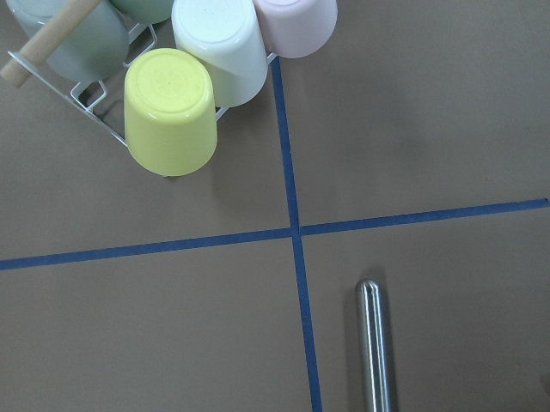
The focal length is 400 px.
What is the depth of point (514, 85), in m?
0.427
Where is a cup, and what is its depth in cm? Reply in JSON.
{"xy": [170, 133], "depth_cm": 27.1}
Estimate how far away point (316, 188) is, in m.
0.415
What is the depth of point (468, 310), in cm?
40.3
